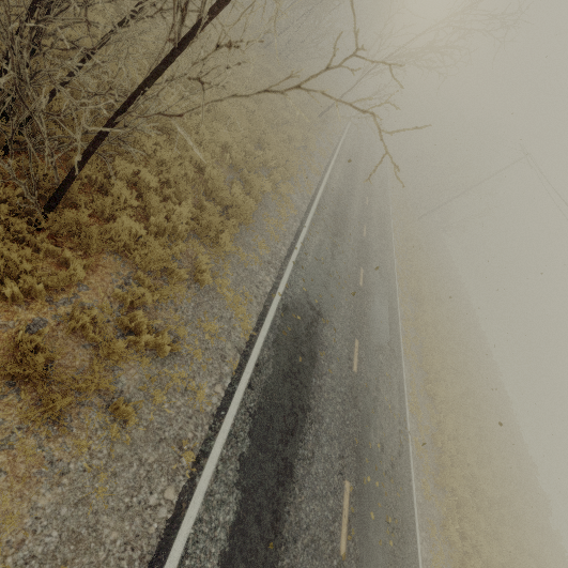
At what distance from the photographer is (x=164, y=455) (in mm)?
5454

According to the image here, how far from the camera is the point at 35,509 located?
406cm

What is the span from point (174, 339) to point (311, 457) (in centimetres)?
401

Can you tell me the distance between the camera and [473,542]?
11864 millimetres

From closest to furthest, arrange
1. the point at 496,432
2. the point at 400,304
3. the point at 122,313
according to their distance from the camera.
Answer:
the point at 122,313 < the point at 400,304 < the point at 496,432

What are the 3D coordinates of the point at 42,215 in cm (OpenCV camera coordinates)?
(-378, -107, 552)

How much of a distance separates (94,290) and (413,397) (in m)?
12.8

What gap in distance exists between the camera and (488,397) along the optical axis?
2476 cm

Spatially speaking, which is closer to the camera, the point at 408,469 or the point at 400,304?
the point at 408,469

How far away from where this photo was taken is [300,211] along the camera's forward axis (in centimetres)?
1426

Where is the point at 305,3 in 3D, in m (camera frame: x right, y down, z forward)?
(1.23, -15.77, 19.53)

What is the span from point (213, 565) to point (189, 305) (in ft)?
14.6

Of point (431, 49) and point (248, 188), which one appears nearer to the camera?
point (248, 188)

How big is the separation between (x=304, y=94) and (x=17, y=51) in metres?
22.8

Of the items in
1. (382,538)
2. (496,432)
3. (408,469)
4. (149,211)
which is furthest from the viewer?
(496,432)

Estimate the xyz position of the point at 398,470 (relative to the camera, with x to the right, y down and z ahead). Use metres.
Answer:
(3.50, 5.68, 10.23)

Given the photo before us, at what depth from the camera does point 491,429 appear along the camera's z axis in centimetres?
2089

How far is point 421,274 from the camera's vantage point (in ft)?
83.2

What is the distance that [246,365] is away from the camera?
24.8 feet

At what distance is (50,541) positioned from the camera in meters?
4.02

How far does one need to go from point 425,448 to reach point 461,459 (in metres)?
3.42

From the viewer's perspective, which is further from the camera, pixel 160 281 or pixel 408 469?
pixel 408 469
